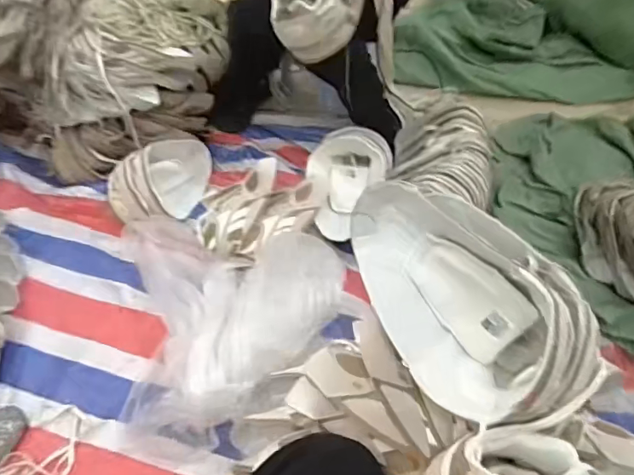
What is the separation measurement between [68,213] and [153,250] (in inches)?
12.19

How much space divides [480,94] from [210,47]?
0.909 meters

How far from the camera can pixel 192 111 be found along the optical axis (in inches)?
48.83

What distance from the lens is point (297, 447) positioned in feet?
1.611

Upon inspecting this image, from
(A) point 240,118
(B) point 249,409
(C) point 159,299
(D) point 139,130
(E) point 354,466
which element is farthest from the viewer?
(A) point 240,118

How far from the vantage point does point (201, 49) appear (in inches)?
47.28

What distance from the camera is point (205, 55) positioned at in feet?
3.935

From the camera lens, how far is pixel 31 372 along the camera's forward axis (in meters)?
0.926

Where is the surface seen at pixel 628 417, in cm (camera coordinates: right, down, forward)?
(55.0, 31.8, 83.5)

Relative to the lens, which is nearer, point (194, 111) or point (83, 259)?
point (83, 259)

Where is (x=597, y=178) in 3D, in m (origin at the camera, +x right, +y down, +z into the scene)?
(0.679, -0.143, 1.146)

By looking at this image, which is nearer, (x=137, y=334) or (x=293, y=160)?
(x=137, y=334)

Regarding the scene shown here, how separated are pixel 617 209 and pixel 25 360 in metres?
1.210

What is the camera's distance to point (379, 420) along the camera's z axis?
0.500m

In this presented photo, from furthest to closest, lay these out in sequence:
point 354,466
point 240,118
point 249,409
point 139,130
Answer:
point 240,118, point 139,130, point 249,409, point 354,466

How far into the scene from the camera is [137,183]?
1042mm

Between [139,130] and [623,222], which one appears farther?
[139,130]

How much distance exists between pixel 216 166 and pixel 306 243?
52.3 centimetres

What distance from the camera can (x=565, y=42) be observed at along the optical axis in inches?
61.41

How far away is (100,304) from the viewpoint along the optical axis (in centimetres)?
98.2

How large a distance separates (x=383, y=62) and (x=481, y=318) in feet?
3.045

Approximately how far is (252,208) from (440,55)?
88.5 centimetres

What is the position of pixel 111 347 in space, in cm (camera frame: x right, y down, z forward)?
(-38.7, 20.8, 92.3)
